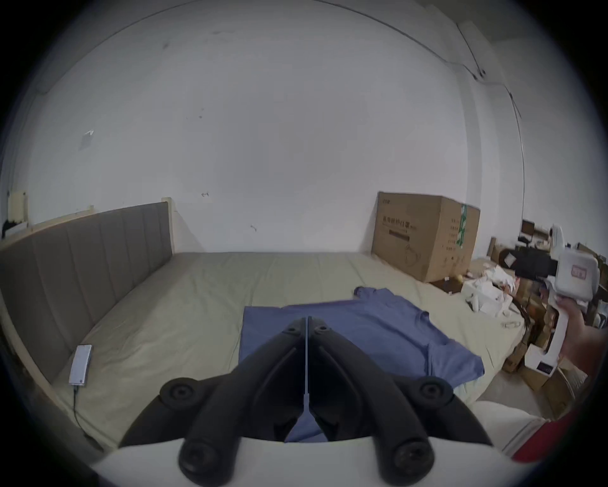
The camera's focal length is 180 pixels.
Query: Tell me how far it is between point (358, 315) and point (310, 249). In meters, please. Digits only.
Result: 0.753
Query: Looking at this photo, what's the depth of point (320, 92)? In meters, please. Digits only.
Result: 0.989
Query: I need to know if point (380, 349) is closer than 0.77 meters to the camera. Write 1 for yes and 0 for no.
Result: 1
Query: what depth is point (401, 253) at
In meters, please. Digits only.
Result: 1.050
